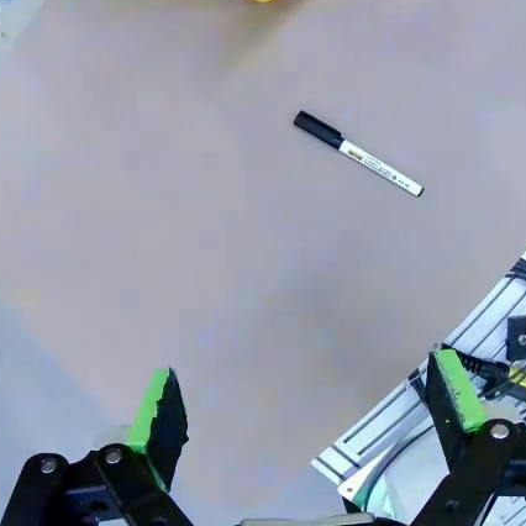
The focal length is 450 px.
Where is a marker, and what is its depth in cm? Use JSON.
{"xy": [306, 121], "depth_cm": 40.9}
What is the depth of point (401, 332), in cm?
41.8
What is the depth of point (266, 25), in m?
0.415
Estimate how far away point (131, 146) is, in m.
0.443
